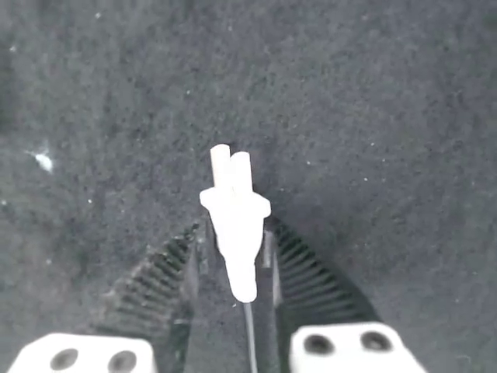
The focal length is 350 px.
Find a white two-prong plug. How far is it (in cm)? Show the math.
Position in the image: (234, 208)
Edges: (214, 230), (270, 210)
Size in the image = √((270 - 214)² + (230 - 210)²) = 59 px
Actual size ≈ 1.9 cm
Depth = focal length · actual size / size in the image = 350 · 1.9 / 59 = 11.3 cm
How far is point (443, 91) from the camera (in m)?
0.107
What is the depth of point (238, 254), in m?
0.116
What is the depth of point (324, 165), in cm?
11.5
